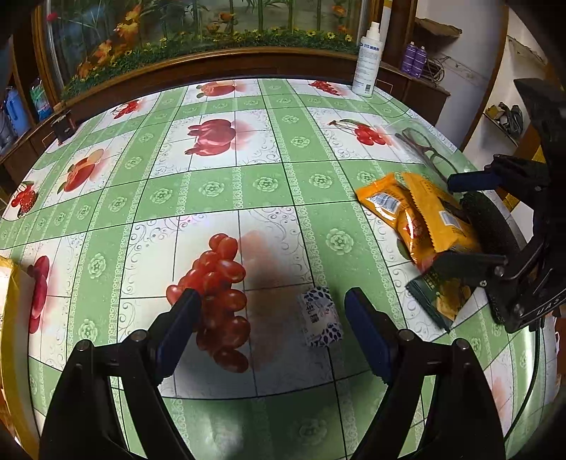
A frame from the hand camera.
The printed red grapes located at x=215, y=283 and the small blue-and-white patterned packet located at x=320, y=316 are 7 centimetres apart.
To fit around the small blue-and-white patterned packet, the fingers should spread 2 centimetres.
